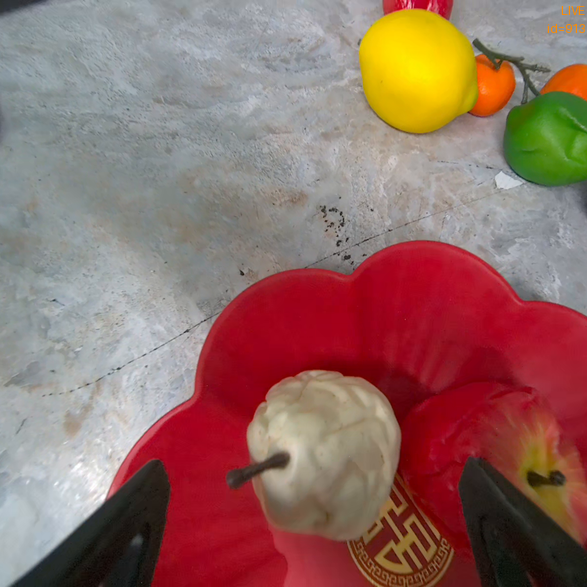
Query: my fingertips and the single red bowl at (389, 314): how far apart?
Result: About 10.3 cm
